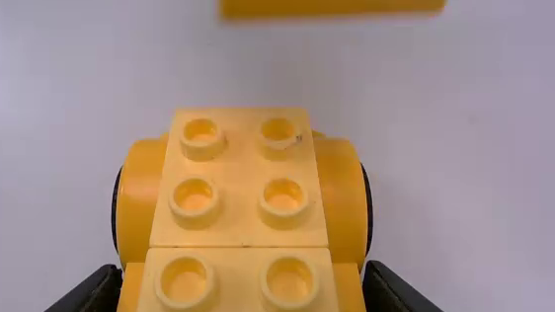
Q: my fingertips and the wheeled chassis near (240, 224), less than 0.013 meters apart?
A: no
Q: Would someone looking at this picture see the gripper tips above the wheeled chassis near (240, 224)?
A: no
